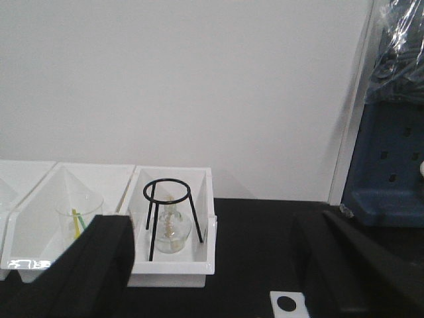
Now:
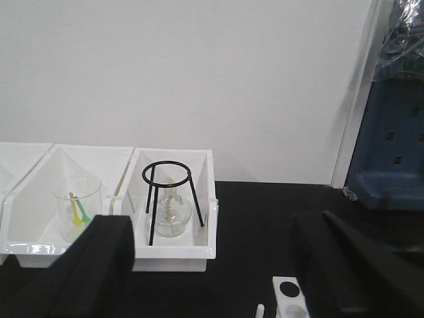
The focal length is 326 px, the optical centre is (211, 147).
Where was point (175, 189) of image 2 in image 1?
[175, 206]
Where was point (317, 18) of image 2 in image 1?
[310, 43]
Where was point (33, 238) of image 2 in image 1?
[35, 253]
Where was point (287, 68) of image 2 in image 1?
[283, 89]
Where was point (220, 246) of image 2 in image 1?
[219, 262]
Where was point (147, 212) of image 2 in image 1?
[147, 228]
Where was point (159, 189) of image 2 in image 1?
[160, 205]
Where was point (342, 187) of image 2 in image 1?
[338, 204]
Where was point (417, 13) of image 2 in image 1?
[404, 41]
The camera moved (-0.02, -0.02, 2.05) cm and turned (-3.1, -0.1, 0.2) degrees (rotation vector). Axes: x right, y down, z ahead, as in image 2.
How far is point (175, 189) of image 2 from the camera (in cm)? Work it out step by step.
In image 1: (175, 206)
Lens distortion: small
With the camera's turn undone = (175, 206) rotated by (3.1, 0.1, -0.2) degrees = (176, 188)
Shift in x = 176 - 175 = 1 px, too small to triangulate
Estimated depth ≈ 57.0 cm
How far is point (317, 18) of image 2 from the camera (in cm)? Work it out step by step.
In image 1: (310, 43)
Lens distortion: small
With the camera's turn undone = (310, 43) rotated by (3.1, 0.1, -0.2) degrees = (312, 23)
Shift in x = 312 - 317 = -5 px, too small to triangulate
Estimated depth ≈ 61.5 cm
